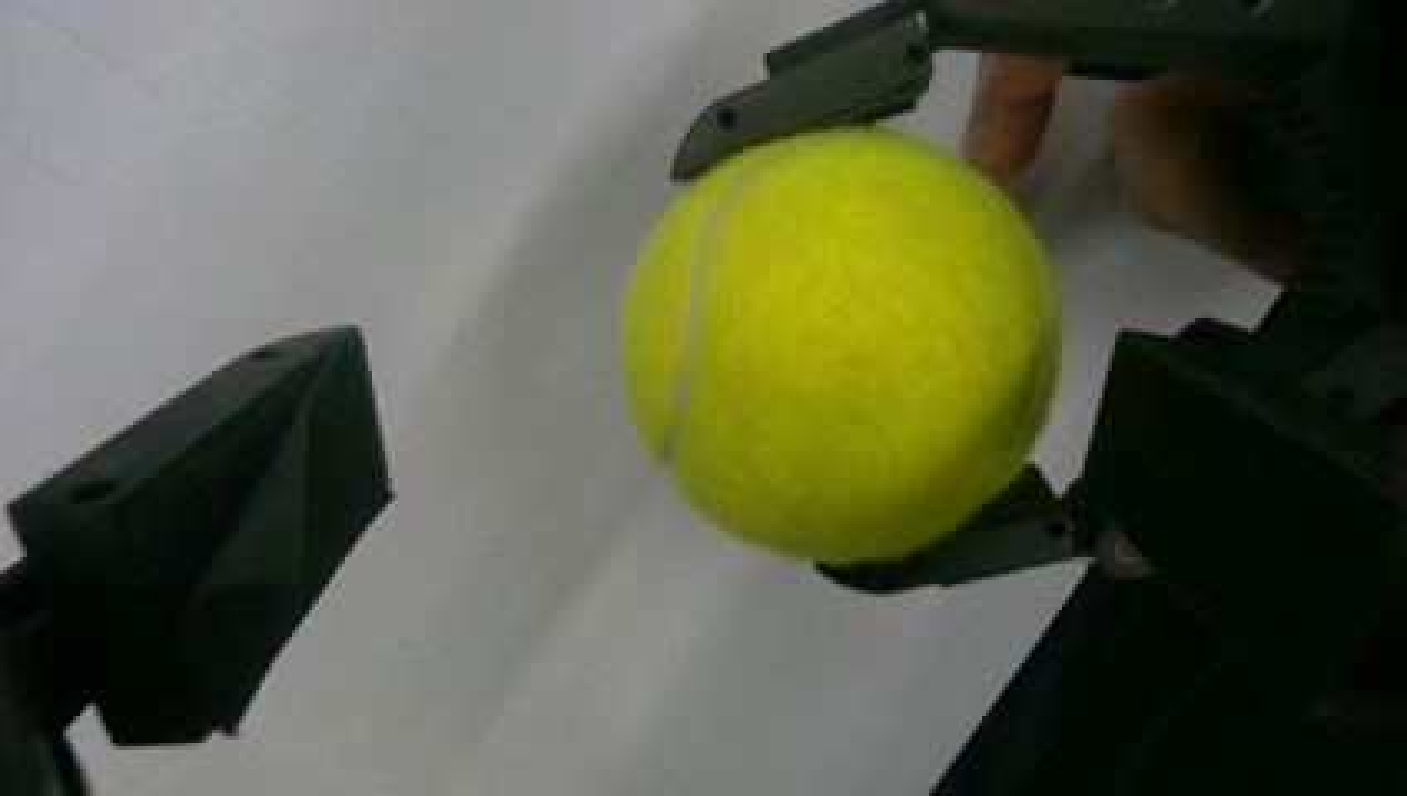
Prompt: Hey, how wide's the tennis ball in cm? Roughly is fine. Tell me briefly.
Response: Somewhere near 6 cm.

